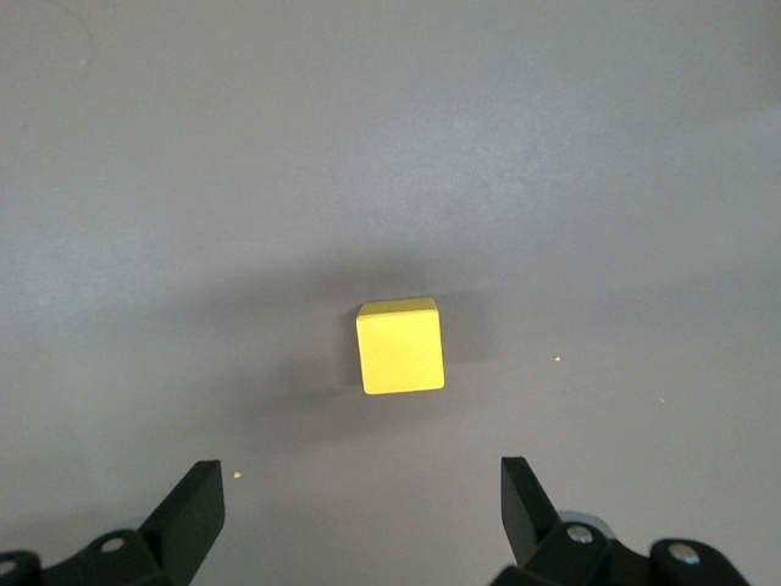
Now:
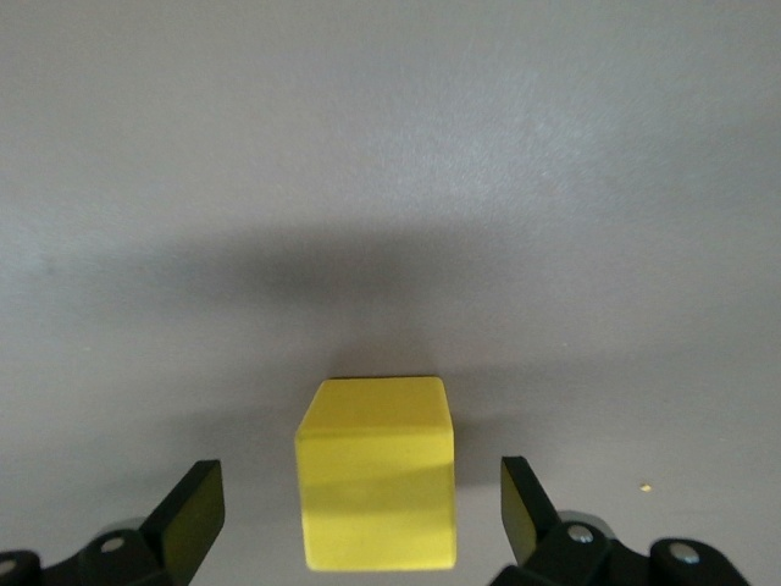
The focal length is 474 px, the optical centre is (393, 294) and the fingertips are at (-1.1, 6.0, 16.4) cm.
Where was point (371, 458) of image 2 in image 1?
[396, 328]
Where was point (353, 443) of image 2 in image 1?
[386, 320]
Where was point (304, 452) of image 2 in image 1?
[361, 327]
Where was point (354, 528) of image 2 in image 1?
[389, 367]
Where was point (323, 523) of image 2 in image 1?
[372, 367]
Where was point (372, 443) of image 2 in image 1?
[397, 320]
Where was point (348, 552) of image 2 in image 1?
[386, 381]
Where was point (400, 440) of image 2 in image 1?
[411, 317]
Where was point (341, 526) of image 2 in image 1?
[382, 368]
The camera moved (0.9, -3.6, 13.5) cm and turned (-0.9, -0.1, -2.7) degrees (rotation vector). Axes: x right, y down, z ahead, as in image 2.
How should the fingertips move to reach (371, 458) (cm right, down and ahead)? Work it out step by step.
In image 1: (396, 328)
Lens distortion: small
Corrected for the turn = (396, 328) rotated by (0.9, 0.1, 2.7) degrees = (395, 321)
Disparity in y = 321 - 458 = -137 px
Pixels from centre = 321 - 294 = 27 px
Depth = (focal length * move down - pixels from centre * move ahead) / disparity = (474 * (-3.6) - 27 * 13.5) / (-137) = (-1706.4 - 364.5) / (-137) = -2070.9 / (-137) = 15.1 cm
Right of the camera = (x - centre x) * depth / focal length = (371 - 393) * 15.1 / 474 = -0.7 cm
Down from the camera = (y - centre y) * depth / focal length = (458 - 294) * 15.1 / 474 = 5.2 cm
Offset = (right, down, depth) - fingertips = (-0.7, 5.2, 15.1) - (-1.1, 6.0, 16.4) = (0.4, -0.8, -1.3) cm
Would the fingertips close on that exact spot? yes
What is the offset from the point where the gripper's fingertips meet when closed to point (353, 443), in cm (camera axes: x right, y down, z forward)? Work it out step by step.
In image 1: (386, 320)
Lens distortion: small
Corrected for the turn = (386, 320) rotated by (0.9, 0.1, 2.7) degrees = (386, 312)
Disparity in y = 312 - 443 = -131 px
Pixels from centre = 312 - 294 = 18 px
Depth = (focal length * move down - pixels from centre * move ahead) / disparity = (474 * (-3.6) - 18 * 13.5) / (-131) = (-1706.4 - 243) / (-131) = -1949.4 / (-131) = 14.9 cm
Right of the camera = (x - centre x) * depth / focal length = (353 - 393) * 14.9 / 474 = -1.3 cm
Down from the camera = (y - centre y) * depth / focal length = (443 - 294) * 14.9 / 474 = 4.7 cm
Offset = (right, down, depth) - fingertips = (-1.3, 4.7, 14.9) - (-1.1, 6.0, 16.4) = (-0.2, -1.3, -1.5) cm
Would the fingertips close on that exact spot? maybe
